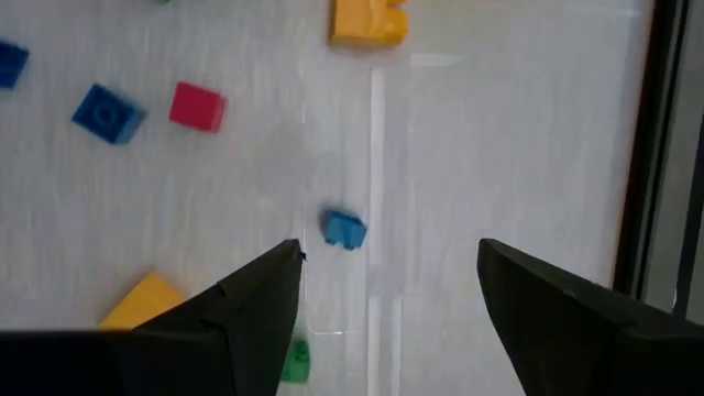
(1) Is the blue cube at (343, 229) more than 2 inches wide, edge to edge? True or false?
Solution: False.
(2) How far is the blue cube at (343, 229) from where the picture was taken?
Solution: That's 28.7 centimetres.
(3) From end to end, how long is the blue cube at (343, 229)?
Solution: Roughly 3.4 centimetres.
